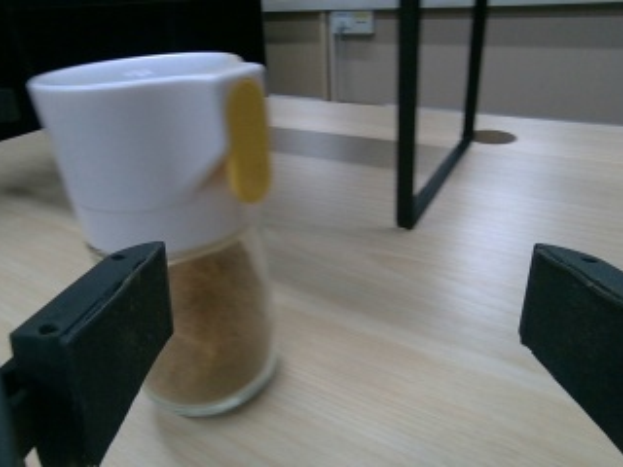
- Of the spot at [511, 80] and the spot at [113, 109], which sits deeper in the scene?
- My answer is the spot at [511, 80].
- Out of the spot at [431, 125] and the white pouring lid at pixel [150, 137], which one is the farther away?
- My answer is the spot at [431, 125].
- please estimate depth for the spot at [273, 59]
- That's 66.4 in.
